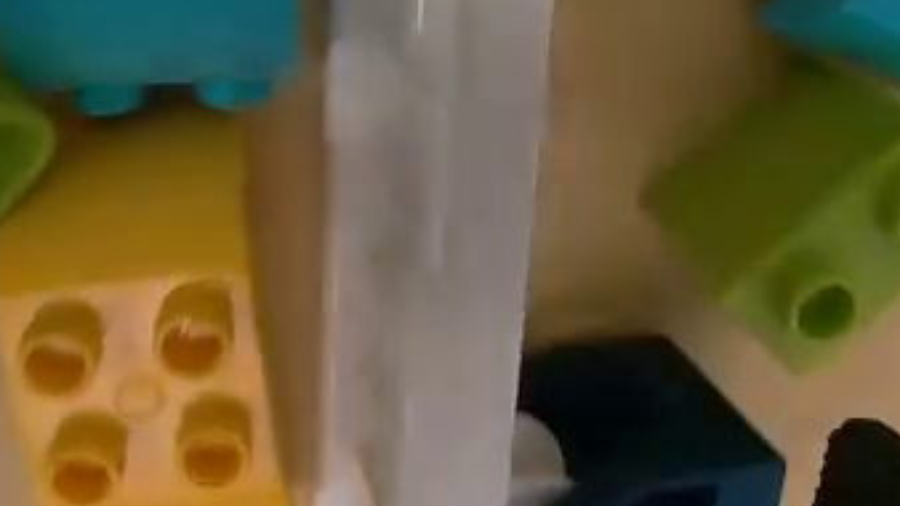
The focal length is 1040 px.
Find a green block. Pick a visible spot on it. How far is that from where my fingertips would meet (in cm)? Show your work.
Where the fingertips would meet: pixel (390, 486), depth ≈ 9.5 cm
Green block: pixel (832, 193), depth ≈ 12.4 cm
Forward = object depth - fingertip depth = 12.4 - 9.5 = 2.9 cm
Right of the fingertips ≈ 5.3 cm
Down from the fingertips ≈ -2.4 cm
Distance = sqrt(forward^2 + right^2 + down^2) = sqrt(2.9^2 + 5.3^2 + (-2.4)^2) = 6.5 cm
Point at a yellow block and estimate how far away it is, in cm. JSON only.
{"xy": [115, 278], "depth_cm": 11.9}
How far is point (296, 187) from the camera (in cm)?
14.5
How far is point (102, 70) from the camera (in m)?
0.115
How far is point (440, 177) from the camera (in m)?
0.105
